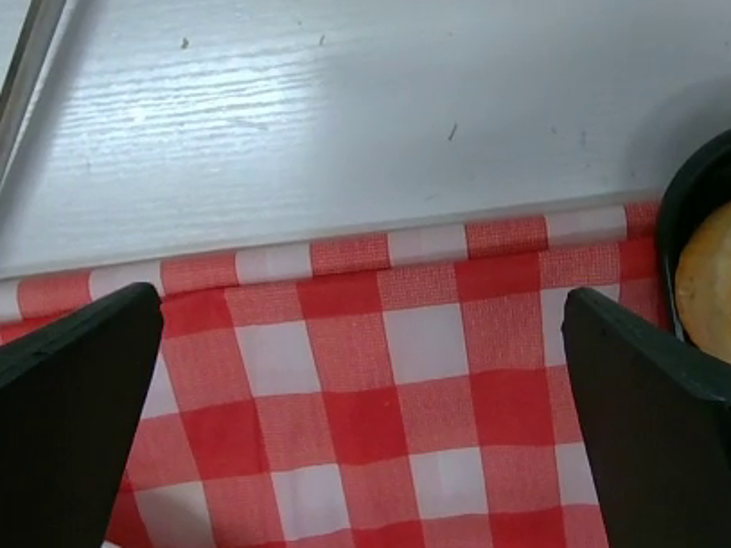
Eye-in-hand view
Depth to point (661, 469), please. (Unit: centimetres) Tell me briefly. Close to 9.8 cm.
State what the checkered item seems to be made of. It seems to be made of woven fabric.
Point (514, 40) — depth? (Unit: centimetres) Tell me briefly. Roughly 23.9 cm from the viewpoint.
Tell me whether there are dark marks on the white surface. Yes, there are.
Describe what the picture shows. A red and white checkered cloth lies on a white surface between two dark gripper fingers, with part of a dark round container holding a golden-brown item at the right edge.
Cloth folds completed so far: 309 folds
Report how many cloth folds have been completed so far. 309 folds
